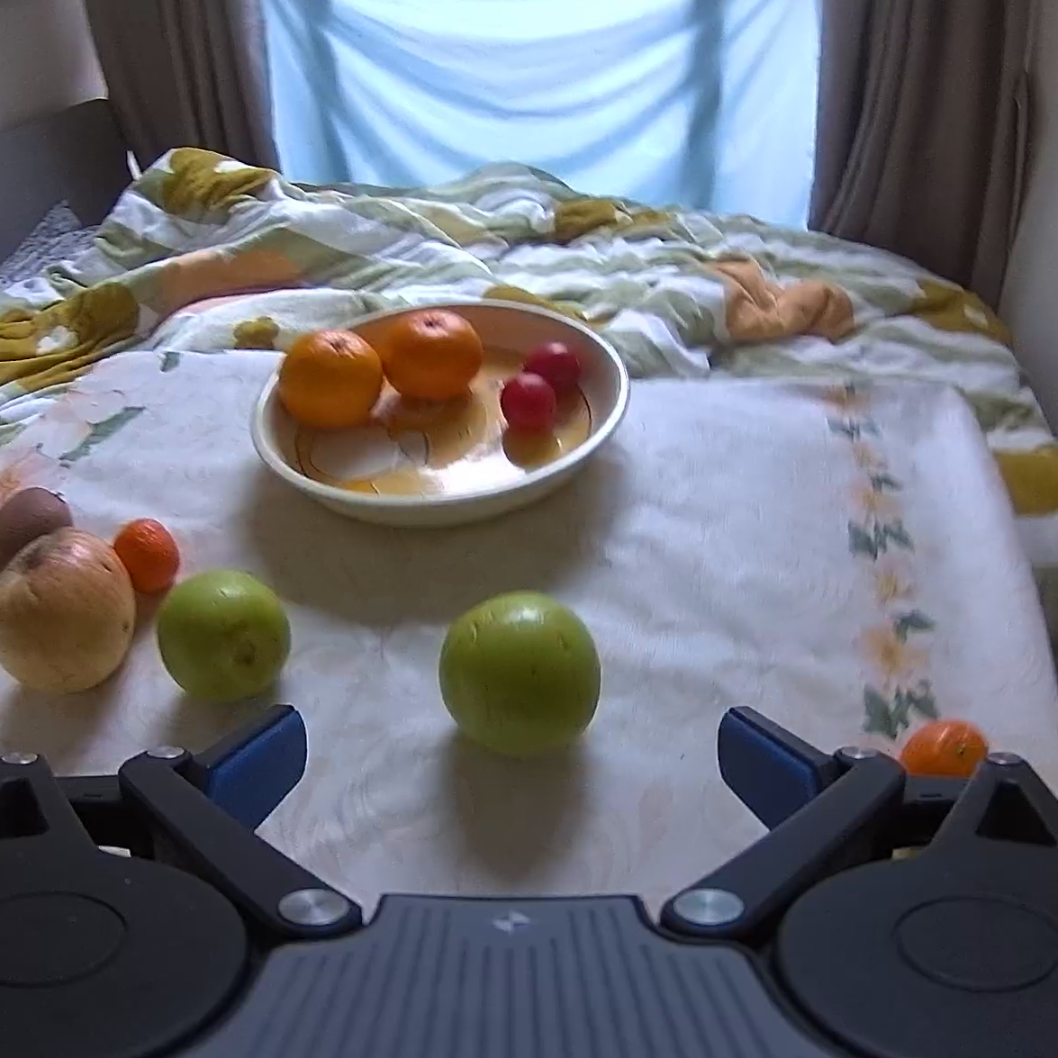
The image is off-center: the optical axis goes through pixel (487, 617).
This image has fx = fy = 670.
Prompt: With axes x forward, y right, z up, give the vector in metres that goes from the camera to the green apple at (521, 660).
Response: (0.202, 0.004, -0.032)

